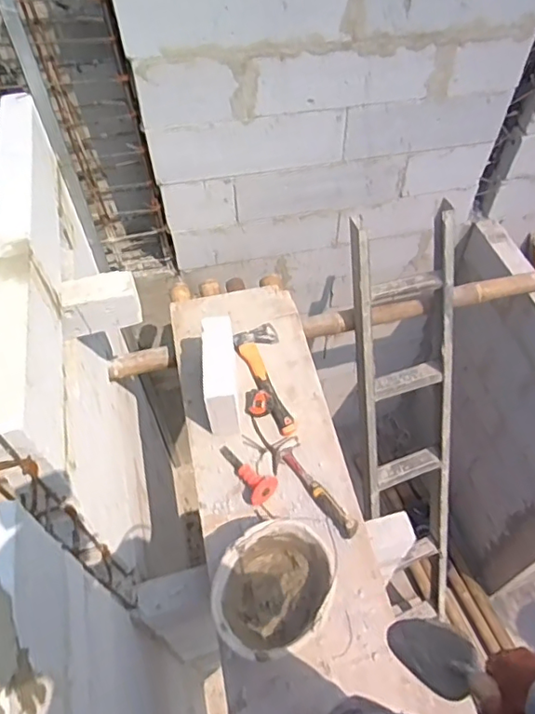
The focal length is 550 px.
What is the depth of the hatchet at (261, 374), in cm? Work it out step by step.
Edges: (251, 329), (288, 437)
Actual span across the view ≈ 32.6 cm
Span in the image = √((288 - 251)² + (437 - 329)²) = 114 px
Distance from the camera = focal length · actual span / span in the image = 550 · 32.6 / 114 = 157.3 cm
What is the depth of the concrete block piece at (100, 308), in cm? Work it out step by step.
Edges: (61, 311), (139, 295)
Actual span across the view ≈ 18.9 cm
Span in the image = √((139 - 61)² + (311 - 295)²) = 80 px
Distance from the camera = focal length · actual span / span in the image = 550 · 18.9 / 80 = 129.9 cm
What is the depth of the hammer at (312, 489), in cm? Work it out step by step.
Edges: (278, 443), (352, 537)
Actual span across the view ≈ 29.5 cm
Span in the image = √((352 - 278)² + (537 - 443)²) = 120 px
Distance from the camera = focal length · actual span / span in the image = 550 · 29.5 / 120 = 135.2 cm
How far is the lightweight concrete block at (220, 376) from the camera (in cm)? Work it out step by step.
Edges: (215, 316), (224, 437)
Actual span across the view ≈ 32.1 cm
Span in the image = √((224 - 215)² + (437 - 316)²) = 121 px
Distance from the camera = focal length · actual span / span in the image = 550 · 32.1 / 121 = 145.9 cm
